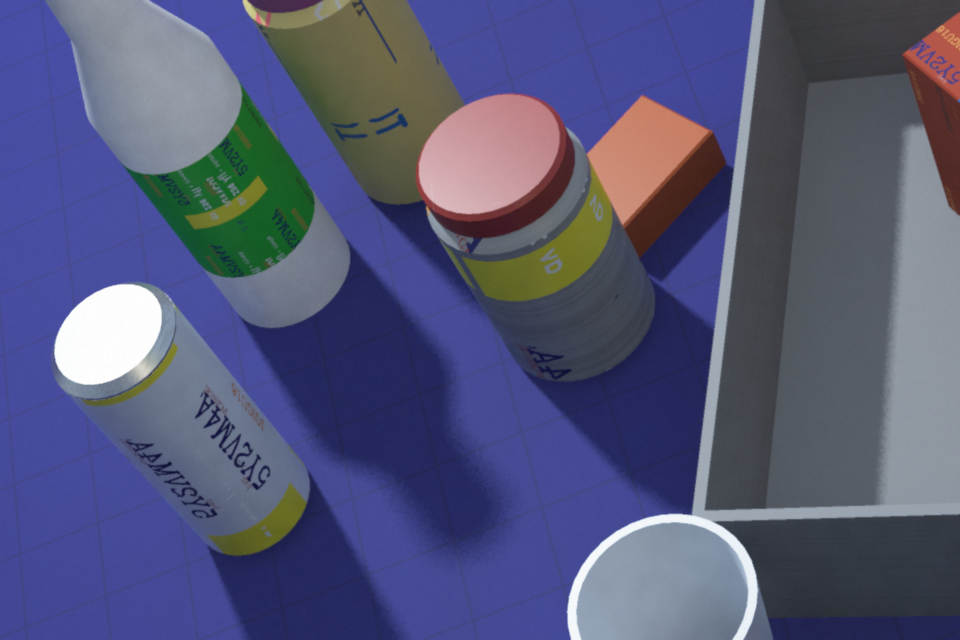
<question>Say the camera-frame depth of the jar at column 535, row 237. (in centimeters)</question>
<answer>82.8</answer>
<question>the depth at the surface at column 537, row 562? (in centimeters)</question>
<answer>86.5</answer>
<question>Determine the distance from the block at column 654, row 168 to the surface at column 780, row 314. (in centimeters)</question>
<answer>9.1</answer>
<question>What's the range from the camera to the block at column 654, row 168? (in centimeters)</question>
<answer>92.6</answer>
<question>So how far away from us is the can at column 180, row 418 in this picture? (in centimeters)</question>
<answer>83.7</answer>
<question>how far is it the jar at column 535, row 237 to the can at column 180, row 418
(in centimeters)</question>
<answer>15.3</answer>
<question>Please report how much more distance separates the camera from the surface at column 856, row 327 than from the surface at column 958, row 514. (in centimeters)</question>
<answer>14.3</answer>
